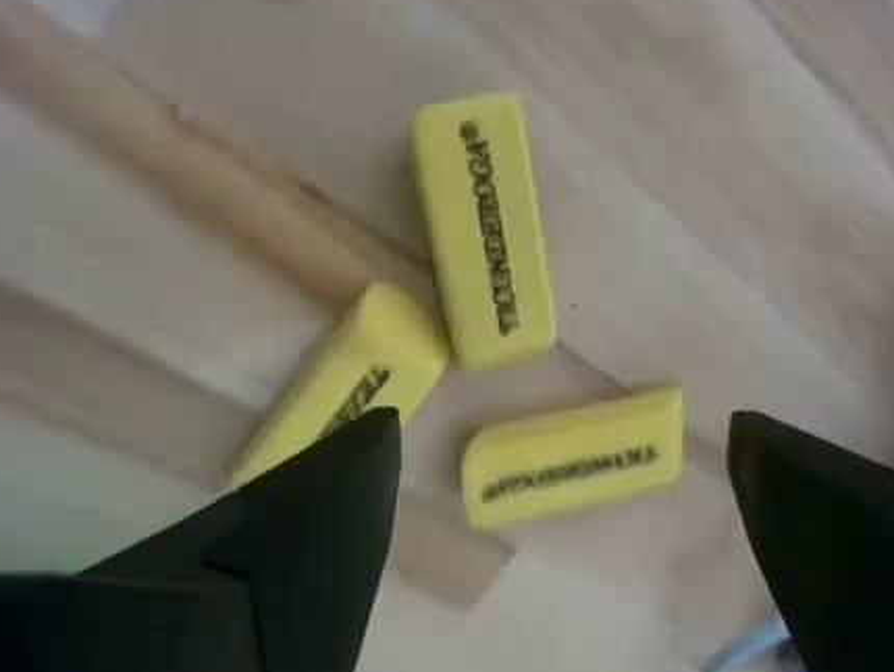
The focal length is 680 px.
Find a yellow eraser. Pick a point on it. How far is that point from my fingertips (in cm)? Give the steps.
Where the fingertips would meet: at (567, 435), depth ≈ 11.0 cm
Yellow eraser: at (472, 159), depth ≈ 12.9 cm
Ahead = object depth - fingertip depth = 12.9 - 11.0 = 1.9 cm
Right of the fingertips ≈ -1.6 cm
Down from the fingertips ≈ -4.9 cm
Straight-line distance = √(ahead² + right² + down²) = √(1.9² + (-1.6)² + (-4.9)²) = 5.5 cm
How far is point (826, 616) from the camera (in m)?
0.080
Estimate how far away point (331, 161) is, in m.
0.133
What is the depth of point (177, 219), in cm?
12.9
